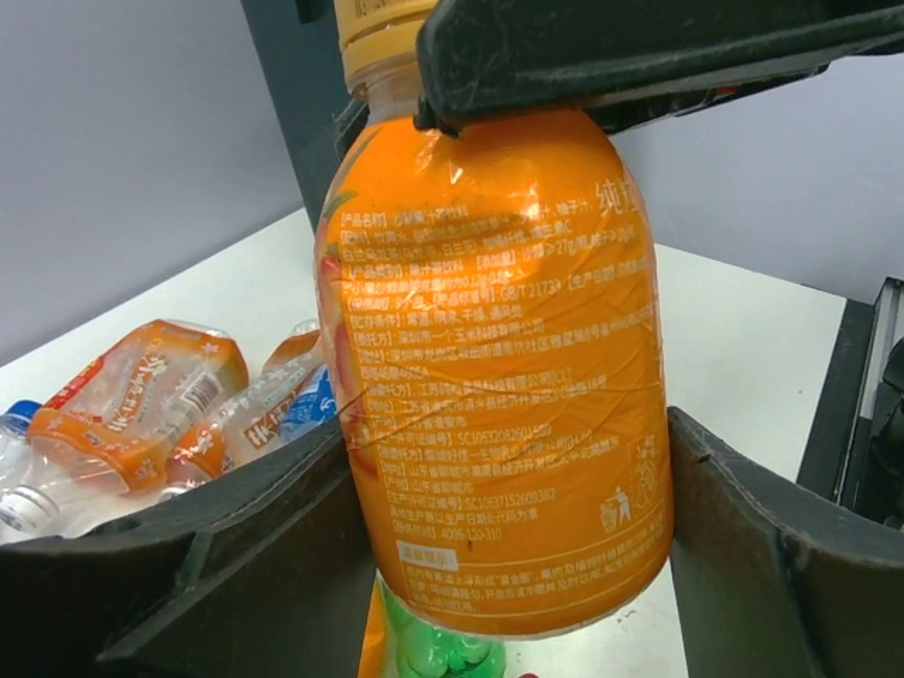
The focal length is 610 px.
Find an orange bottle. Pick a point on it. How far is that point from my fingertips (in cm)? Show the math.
Where the fingertips would meet: pixel (522, 416), depth: about 14.9 cm
Orange bottle: pixel (490, 304), depth: about 9.0 cm
Forward = object depth - fingertip depth = 9.0 - 14.9 = -5.9 cm
Right of the fingertips: about -0.3 cm
Down from the fingertips: about -2.3 cm
Total distance = sqrt(forward^2 + right^2 + down^2) = sqrt((-5.9)^2 + (-0.3)^2 + (-2.3)^2) = 6.3 cm
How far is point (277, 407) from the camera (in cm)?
49.2
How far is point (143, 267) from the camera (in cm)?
67.8
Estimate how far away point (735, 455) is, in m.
0.11
